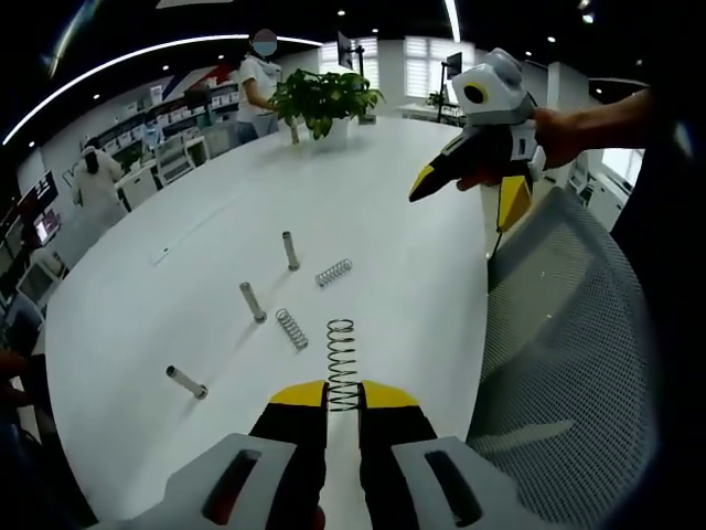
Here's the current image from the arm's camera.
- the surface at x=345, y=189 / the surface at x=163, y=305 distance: 434 mm
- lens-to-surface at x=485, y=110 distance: 161 mm
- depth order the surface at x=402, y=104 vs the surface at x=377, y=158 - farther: the surface at x=402, y=104
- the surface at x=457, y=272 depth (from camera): 304 mm
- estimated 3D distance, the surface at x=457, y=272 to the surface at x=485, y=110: 216 mm
